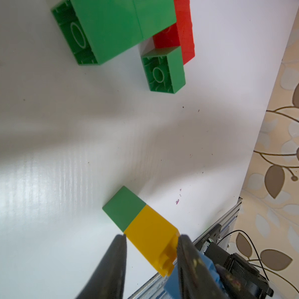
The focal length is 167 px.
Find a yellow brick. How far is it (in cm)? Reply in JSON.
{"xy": [151, 227], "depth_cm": 14.0}
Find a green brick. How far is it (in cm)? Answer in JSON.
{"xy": [123, 207], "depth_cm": 16.1}
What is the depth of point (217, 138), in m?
0.32
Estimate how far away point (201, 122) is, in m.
0.26
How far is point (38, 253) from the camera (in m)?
0.14
